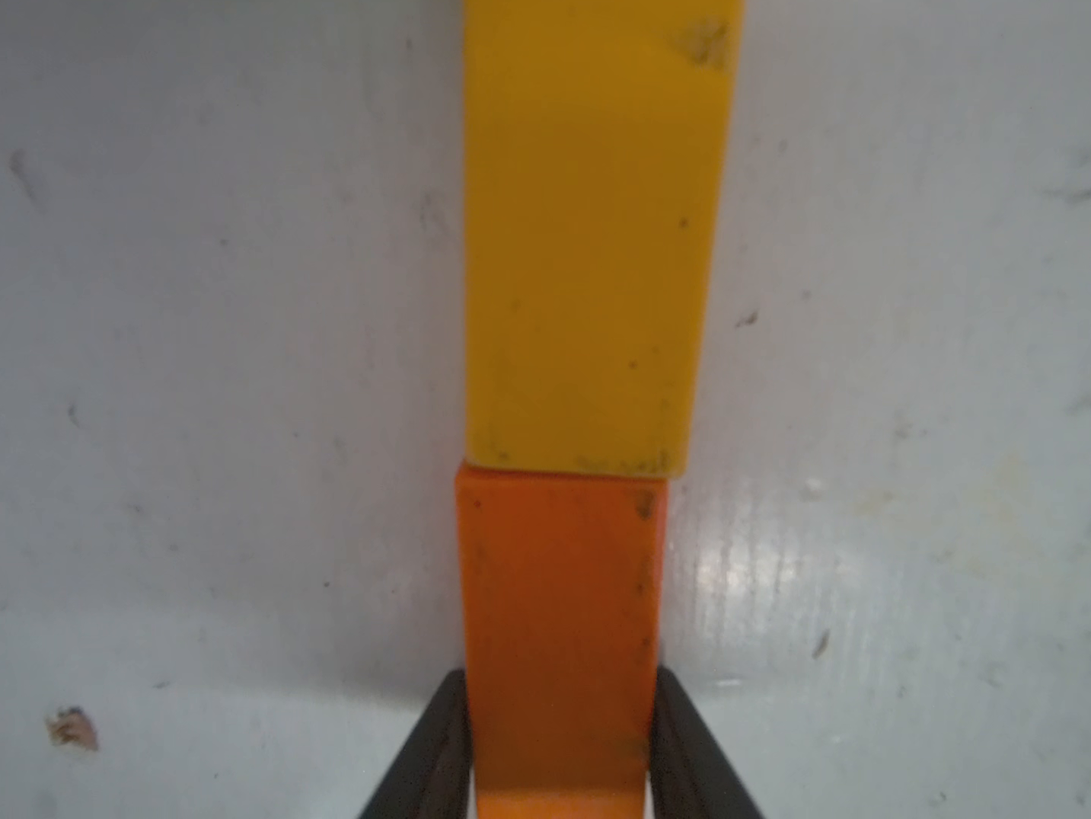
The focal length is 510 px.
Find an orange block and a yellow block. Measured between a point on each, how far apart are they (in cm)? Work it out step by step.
Orange block: at (561, 541), depth ≈ 7.1 cm
Yellow block: at (622, 23), depth ≈ 5.5 cm
Difference across the image ≈ 5.7 cm
Depth difference = 7.1 - 5.5 = 1.6 cm
Total distance = √(difference across the image² + depth difference²) = √(5.7² + 1.6²) = 5.9 cm
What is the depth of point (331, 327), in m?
0.074
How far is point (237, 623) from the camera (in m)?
0.090
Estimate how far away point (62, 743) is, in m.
0.098
